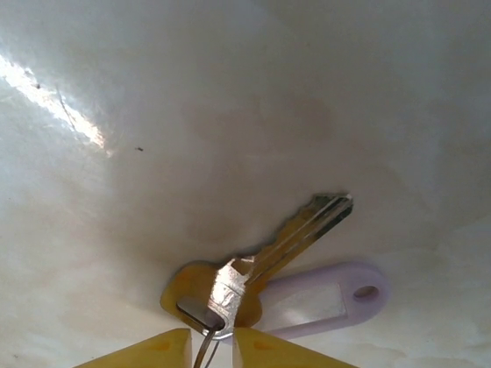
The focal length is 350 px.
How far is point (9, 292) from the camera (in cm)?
9.0
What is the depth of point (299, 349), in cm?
7.6
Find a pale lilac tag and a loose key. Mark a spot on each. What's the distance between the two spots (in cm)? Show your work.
Pale lilac tag: at (324, 298), depth ~ 9.2 cm
Loose key: at (289, 245), depth ~ 7.9 cm
Offset in the image plane ~ 1.9 cm
Depth offset = 9.2 - 7.9 = 1.3 cm
Straight-line distance = sqrt(offset in the image plane**2 + depth offset**2) = sqrt(1.9**2 + 1.3**2) = 2.3 cm
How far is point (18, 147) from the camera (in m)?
0.065
